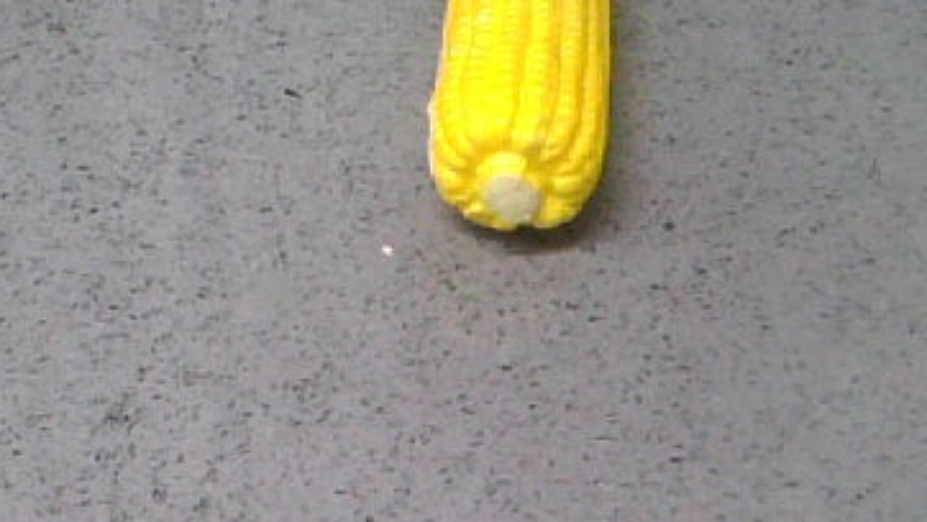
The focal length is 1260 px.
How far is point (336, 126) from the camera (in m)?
0.398
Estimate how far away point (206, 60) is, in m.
0.418
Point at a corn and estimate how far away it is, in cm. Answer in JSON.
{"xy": [518, 108], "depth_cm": 33.8}
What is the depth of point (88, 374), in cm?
33.9
